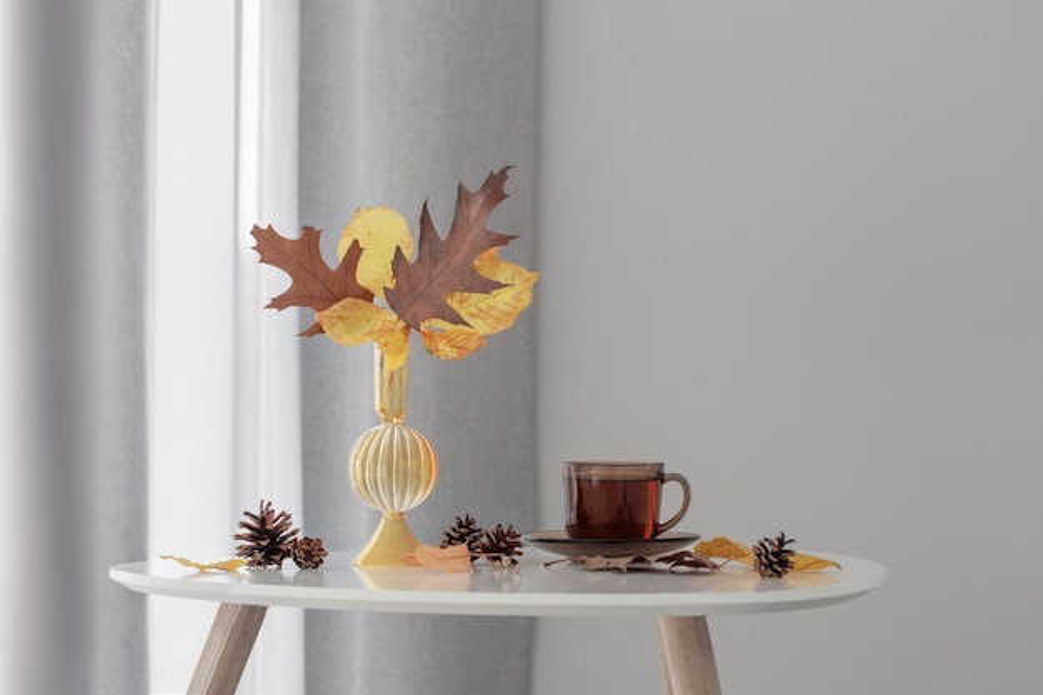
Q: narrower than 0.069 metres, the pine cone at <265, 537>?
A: yes
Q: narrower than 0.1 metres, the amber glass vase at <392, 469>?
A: yes
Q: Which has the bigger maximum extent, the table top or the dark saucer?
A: the table top
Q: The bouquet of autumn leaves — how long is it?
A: 0.22 metres
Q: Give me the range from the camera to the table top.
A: 1.47 metres
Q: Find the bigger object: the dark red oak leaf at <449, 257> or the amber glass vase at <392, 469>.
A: the amber glass vase
